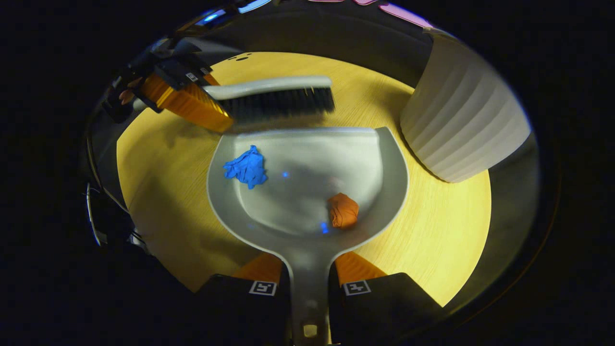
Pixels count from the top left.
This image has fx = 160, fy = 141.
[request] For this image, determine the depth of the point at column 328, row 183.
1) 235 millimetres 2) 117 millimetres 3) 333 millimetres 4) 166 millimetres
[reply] 4)
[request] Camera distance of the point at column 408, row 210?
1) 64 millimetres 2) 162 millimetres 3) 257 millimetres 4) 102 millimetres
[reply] 2)
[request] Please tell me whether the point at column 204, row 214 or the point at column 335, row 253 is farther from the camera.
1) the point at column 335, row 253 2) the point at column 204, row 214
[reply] 2)
